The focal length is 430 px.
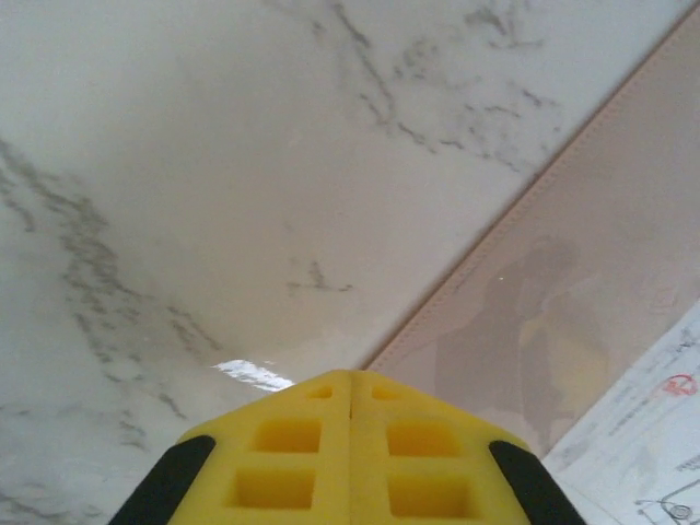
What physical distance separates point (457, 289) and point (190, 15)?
0.268 feet

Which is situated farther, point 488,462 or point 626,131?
point 626,131

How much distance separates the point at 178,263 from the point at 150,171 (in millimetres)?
18

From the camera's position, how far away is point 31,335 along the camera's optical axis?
0.246ft

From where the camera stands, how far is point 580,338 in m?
0.140

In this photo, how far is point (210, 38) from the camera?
6.6 centimetres

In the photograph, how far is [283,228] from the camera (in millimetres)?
84

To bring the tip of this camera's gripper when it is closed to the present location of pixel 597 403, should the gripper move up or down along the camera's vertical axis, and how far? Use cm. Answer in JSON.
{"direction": "down", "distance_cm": 2.5}

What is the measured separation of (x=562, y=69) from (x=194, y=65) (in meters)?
0.076

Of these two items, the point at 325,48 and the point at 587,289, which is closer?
the point at 325,48

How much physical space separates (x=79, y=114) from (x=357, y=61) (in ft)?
0.150

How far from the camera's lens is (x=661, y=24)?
9.7cm

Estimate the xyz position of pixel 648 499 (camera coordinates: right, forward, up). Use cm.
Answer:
(15.8, 22.3, -12.6)

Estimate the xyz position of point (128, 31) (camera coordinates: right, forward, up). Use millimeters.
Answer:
(-32, 62, 33)

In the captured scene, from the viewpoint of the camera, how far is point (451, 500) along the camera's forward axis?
0.200 ft

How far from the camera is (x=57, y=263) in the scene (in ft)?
0.235

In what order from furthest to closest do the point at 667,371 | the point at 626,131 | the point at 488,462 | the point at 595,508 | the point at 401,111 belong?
the point at 595,508 > the point at 667,371 > the point at 626,131 > the point at 401,111 > the point at 488,462

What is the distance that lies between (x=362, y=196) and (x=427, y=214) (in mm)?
17

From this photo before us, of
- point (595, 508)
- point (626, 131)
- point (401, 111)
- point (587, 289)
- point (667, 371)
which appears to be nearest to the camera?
point (401, 111)

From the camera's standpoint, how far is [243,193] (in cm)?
7.8

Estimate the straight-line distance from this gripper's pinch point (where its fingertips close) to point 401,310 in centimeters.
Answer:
2.4

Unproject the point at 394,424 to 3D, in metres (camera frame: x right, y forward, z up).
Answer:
(0.008, 0.071, -0.027)

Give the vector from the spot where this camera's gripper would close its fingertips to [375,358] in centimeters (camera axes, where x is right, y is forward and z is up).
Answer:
(0.6, 1.5, 0.5)

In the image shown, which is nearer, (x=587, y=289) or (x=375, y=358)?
(x=375, y=358)

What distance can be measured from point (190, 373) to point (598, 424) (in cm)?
16.4

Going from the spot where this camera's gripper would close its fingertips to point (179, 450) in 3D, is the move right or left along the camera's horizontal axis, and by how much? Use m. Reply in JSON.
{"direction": "left", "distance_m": 0.025}

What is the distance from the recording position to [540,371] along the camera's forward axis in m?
0.139
